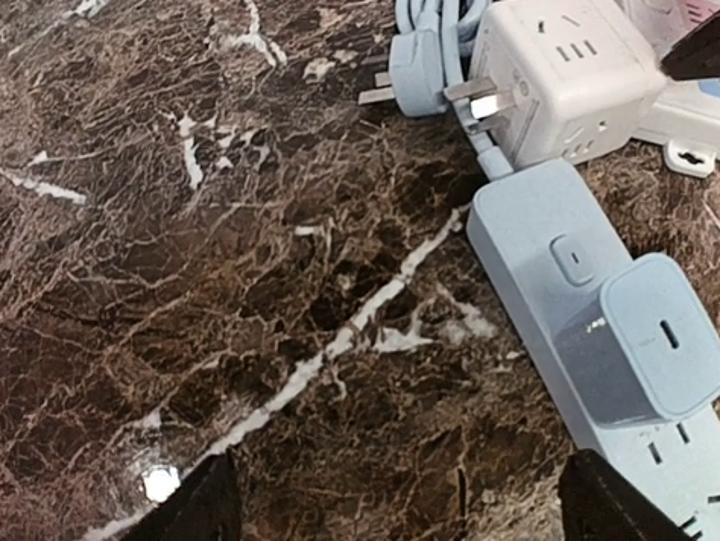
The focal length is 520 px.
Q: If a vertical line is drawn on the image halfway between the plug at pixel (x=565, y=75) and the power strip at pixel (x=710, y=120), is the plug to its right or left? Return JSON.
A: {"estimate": "left"}
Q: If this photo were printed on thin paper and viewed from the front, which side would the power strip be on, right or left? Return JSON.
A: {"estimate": "right"}
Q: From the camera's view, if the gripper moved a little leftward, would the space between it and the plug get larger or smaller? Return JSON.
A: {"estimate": "larger"}
